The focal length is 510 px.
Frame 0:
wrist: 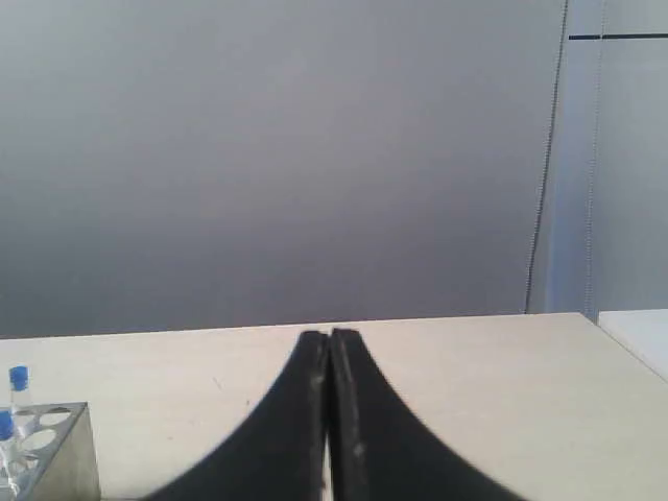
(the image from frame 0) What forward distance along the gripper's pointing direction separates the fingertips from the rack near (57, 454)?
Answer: Around 17.5 centimeters.
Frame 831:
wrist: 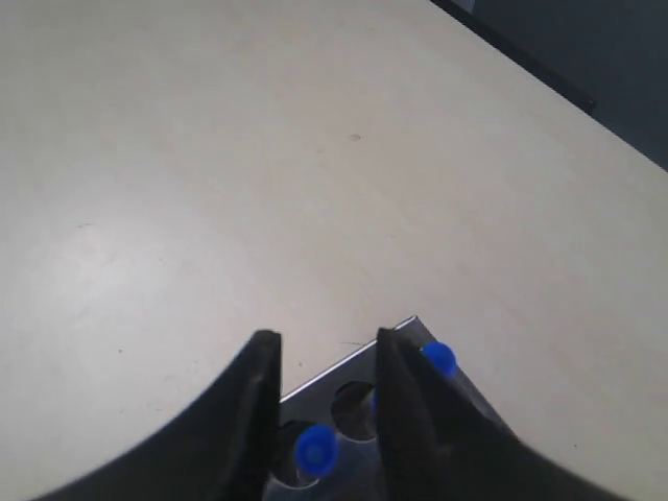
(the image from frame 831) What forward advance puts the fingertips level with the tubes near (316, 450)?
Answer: Around 1.3 centimeters.
